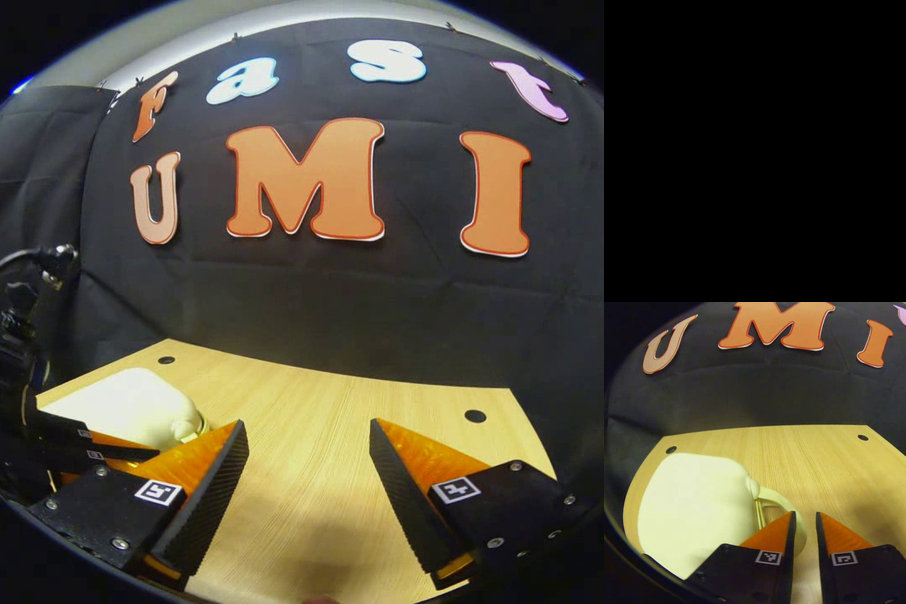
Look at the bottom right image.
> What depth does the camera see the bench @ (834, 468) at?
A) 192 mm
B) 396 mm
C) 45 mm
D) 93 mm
B
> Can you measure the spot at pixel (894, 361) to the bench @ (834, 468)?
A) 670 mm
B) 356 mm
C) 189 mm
A
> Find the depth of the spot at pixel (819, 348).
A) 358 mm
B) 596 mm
A
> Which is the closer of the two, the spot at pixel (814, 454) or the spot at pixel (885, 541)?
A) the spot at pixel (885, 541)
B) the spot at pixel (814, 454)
A
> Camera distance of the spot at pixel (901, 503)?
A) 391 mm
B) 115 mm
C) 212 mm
C
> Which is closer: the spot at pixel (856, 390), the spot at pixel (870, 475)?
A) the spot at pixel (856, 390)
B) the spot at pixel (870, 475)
B
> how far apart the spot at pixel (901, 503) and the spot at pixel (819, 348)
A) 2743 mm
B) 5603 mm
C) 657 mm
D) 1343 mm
C
